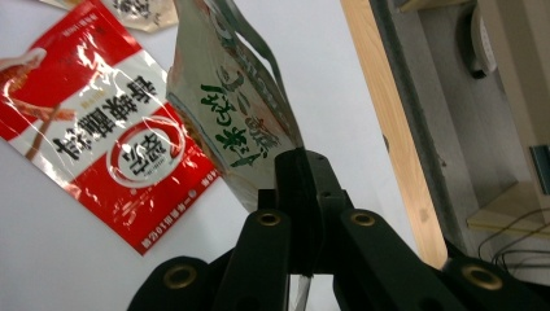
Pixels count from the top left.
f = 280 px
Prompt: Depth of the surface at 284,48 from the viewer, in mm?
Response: The camera is 391 mm from the surface at 284,48.

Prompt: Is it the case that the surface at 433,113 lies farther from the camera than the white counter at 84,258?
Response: Yep.

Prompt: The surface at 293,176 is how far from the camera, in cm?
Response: The camera is 9.0 cm from the surface at 293,176.

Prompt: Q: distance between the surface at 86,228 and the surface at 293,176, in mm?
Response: Best guess: 272 mm.

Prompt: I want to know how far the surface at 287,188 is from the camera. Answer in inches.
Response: 3.4 in.

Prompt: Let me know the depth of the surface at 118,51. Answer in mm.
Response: Close to 292 mm.

